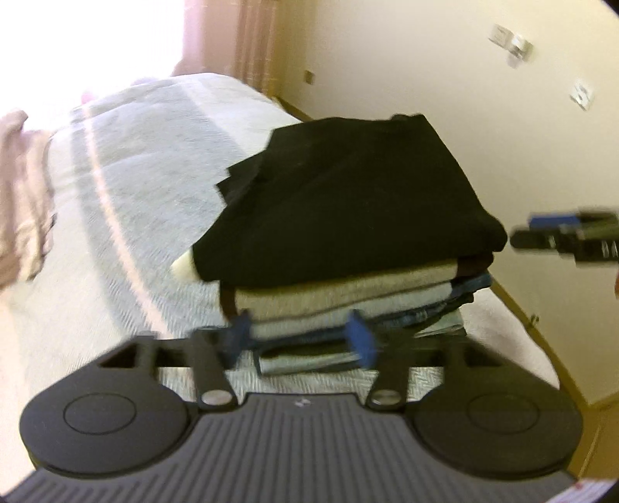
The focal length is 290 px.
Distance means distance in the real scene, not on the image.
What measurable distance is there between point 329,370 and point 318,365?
0.030 metres

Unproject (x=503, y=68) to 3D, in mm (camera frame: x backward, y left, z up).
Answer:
(-846, -861, 811)

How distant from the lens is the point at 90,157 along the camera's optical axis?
1.709 ft

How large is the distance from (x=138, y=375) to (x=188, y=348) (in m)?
0.022

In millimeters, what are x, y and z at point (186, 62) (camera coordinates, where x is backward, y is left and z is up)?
(-1217, 653, 1033)

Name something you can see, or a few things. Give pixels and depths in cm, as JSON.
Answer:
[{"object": "grey herringbone bedspread", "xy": [128, 193], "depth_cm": 48.3}, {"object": "folded black garment", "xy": [348, 204], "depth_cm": 26.0}]

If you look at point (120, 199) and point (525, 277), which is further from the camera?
point (525, 277)

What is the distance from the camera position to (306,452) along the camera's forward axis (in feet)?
0.152

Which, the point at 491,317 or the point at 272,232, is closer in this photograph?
the point at 272,232

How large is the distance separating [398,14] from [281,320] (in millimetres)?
1580

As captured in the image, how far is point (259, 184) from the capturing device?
10.39 inches

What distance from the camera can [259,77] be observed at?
5.162 feet

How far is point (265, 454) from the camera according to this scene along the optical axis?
46 millimetres

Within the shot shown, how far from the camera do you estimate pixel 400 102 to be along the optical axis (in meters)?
1.345

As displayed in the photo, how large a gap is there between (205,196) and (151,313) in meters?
0.243

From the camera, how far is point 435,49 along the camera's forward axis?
1037 millimetres

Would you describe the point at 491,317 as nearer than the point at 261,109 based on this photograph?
Yes

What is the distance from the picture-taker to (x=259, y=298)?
0.243 meters
